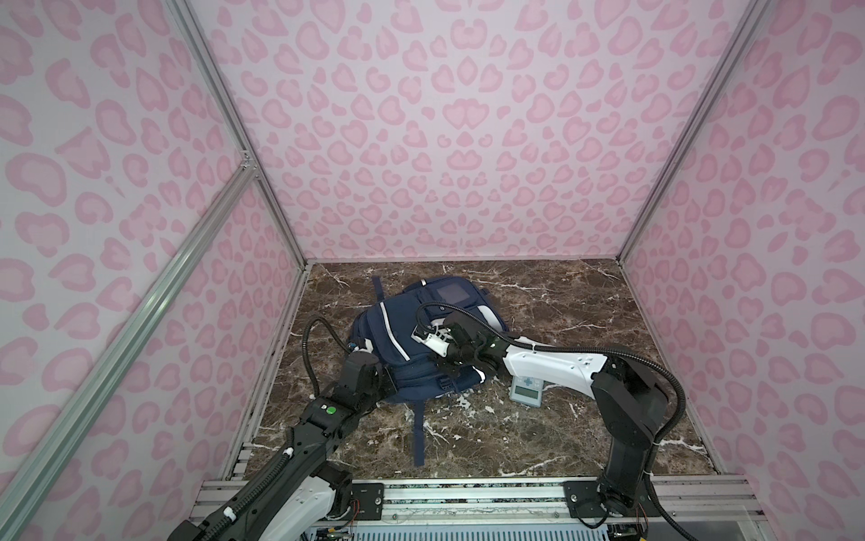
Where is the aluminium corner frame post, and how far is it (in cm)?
(231, 108), 83.8 cm
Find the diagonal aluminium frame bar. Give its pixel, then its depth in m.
(175, 268), 0.674 m
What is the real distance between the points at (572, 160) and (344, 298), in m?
0.828
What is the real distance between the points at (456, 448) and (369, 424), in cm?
22.8
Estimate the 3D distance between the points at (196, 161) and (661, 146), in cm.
119.5
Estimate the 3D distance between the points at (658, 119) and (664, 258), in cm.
40.8
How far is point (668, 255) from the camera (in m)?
1.042
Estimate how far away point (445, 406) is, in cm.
89.0
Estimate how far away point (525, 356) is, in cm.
59.9
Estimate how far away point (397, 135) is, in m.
0.927
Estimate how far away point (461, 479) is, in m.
0.785
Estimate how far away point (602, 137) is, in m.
0.932
